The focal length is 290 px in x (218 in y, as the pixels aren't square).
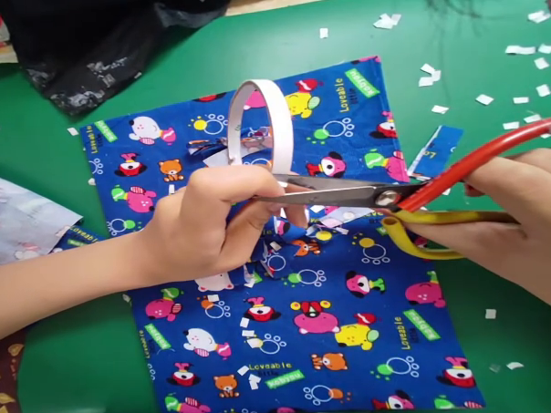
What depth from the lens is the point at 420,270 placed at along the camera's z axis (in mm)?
216

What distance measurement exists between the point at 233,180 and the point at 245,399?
22.0 centimetres

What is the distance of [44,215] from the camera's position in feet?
0.602

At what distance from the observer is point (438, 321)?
0.218m

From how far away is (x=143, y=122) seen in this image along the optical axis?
0.638 feet

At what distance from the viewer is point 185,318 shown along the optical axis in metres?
0.205

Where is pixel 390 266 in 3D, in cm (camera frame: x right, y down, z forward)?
(7.2, 5.2, 21.6)

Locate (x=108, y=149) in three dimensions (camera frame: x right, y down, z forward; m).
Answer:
(-0.124, -0.058, 0.195)

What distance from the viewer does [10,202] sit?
0.173m

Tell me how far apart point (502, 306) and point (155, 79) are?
1.045ft

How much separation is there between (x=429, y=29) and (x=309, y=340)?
0.936ft

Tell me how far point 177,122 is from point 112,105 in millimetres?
58

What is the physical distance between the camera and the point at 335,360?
0.700ft

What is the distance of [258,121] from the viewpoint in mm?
202

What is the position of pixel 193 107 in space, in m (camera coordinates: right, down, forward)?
(-0.057, -0.093, 0.197)

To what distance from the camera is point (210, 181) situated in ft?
0.332

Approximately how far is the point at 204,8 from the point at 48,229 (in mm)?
242

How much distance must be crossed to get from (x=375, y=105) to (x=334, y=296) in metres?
0.168
